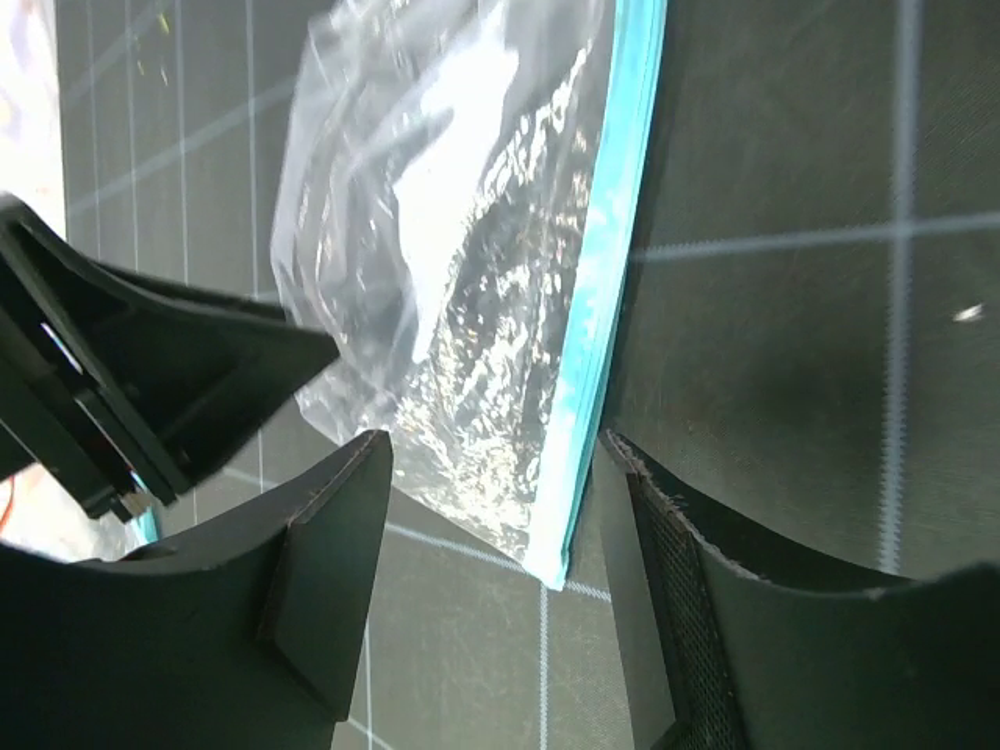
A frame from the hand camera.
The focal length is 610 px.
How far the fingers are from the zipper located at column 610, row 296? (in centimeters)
It's 6.8 cm.

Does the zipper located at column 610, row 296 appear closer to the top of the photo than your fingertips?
Yes.

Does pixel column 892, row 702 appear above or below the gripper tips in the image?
Pixel column 892, row 702 appears below the gripper tips in the image.

